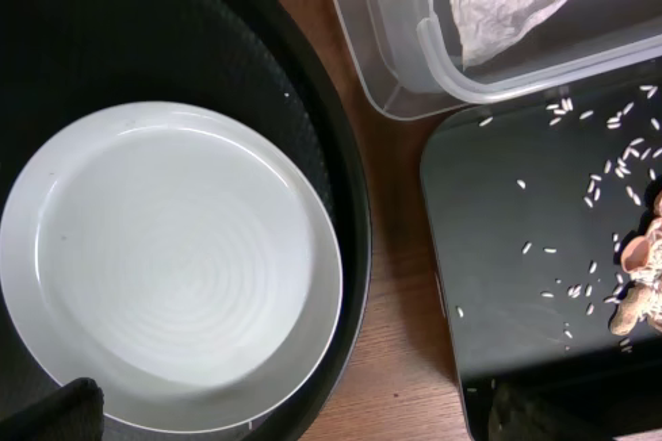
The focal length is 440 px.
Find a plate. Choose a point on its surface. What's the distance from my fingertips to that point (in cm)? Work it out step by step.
Where the fingertips would meet: pixel (293, 403), depth ≈ 9.5 cm
Plate: pixel (169, 252), depth ≈ 25.1 cm
Forward = object depth − fingertip depth = 25.1 − 9.5 = 15.6 cm
Right of the fingertips ≈ -7.1 cm
Down from the fingertips ≈ -2.9 cm
Straight-line distance = √(forward² + right² + down²) = √(15.6² + (-7.1)² + (-2.9)²) = 17.4 cm
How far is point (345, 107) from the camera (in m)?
0.233
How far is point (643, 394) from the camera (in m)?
0.251
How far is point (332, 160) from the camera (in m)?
0.233
